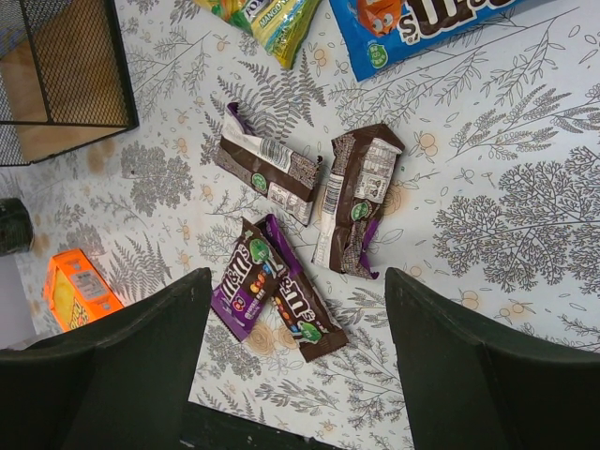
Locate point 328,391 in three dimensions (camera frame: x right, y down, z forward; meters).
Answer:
(0.027, 0.156, 0.353)

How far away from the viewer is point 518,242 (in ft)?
0.79

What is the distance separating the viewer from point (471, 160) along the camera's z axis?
0.24m

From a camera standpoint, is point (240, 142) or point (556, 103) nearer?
point (556, 103)

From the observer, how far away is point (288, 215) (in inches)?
13.23

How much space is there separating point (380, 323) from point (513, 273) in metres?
0.11

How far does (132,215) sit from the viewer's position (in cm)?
46.9

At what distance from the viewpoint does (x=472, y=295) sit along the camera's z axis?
26.3 centimetres

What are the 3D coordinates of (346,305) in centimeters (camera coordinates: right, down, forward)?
(4.0, 6.6, 32.2)

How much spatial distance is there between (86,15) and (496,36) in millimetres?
426

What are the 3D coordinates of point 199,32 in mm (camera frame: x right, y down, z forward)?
(-96, -187, 347)

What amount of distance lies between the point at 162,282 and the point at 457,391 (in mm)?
437

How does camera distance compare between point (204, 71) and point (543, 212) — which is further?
point (204, 71)

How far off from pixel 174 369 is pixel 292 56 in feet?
0.84

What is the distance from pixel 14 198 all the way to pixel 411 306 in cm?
76.7

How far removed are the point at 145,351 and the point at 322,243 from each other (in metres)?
0.22

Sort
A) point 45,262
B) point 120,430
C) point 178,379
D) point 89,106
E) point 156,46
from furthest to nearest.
point 45,262 > point 89,106 > point 156,46 > point 178,379 > point 120,430

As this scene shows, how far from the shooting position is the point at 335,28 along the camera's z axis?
0.28 m

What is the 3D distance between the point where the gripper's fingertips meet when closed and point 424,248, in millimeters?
156

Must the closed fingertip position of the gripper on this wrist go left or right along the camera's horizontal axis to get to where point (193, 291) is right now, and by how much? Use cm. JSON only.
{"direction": "left", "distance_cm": 3.5}

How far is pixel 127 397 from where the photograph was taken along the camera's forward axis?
79 millimetres

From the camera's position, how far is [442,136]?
25.1 centimetres

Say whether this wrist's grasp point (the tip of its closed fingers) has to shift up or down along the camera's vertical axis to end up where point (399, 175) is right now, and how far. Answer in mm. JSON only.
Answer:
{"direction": "up", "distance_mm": 59}

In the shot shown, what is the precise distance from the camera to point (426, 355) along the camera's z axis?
3.95 inches

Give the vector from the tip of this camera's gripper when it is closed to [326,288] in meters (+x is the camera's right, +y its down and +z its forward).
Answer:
(0.025, 0.034, 0.180)

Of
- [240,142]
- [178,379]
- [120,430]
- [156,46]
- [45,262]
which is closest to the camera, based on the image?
[120,430]

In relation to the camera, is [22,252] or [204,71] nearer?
[204,71]
